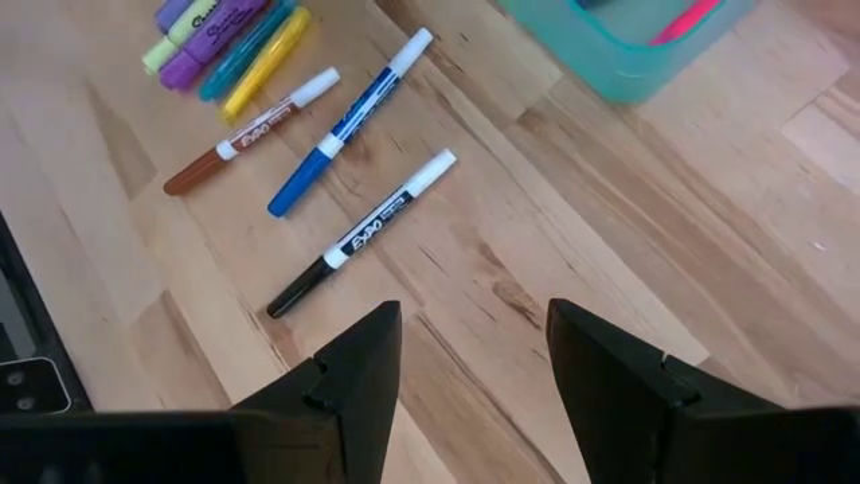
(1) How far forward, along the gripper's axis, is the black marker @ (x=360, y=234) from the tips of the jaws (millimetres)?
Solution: Still 125 millimetres.
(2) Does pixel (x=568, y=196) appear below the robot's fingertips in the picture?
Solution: No.
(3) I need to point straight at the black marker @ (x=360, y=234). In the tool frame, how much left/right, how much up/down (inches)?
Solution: The gripper should go 2.1 inches left and 0.9 inches down.
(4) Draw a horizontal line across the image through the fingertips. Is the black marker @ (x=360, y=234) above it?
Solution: Yes.
